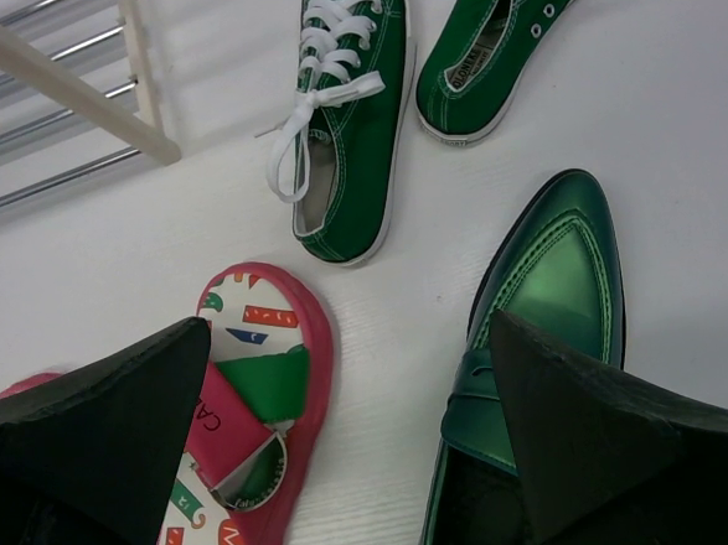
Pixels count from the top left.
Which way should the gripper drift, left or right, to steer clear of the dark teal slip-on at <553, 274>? left
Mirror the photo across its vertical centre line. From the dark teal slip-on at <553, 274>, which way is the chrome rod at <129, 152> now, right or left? right
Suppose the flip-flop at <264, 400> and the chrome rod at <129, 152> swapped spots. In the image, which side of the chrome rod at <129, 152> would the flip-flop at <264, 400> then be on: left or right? left
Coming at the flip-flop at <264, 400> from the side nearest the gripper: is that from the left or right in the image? right
